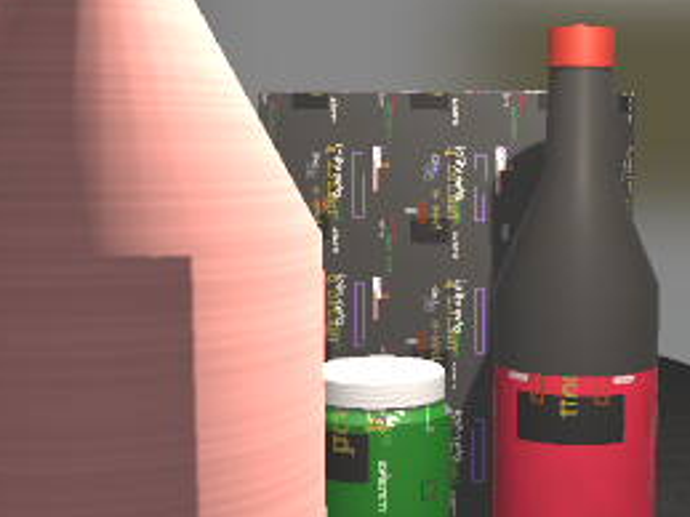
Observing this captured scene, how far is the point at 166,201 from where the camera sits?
8.89 inches

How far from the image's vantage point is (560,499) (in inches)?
21.09

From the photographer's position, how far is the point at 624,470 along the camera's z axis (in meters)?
0.54

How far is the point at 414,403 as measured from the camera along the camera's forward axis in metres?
0.56
